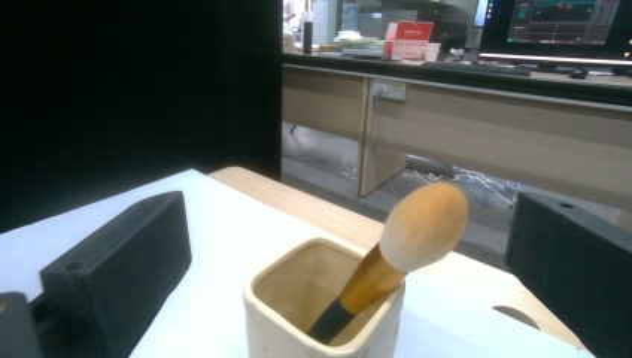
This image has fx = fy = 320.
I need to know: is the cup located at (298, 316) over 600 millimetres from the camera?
no

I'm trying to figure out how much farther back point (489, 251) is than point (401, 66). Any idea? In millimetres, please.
387

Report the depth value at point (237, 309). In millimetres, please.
318

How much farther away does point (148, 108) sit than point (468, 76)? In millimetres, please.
373

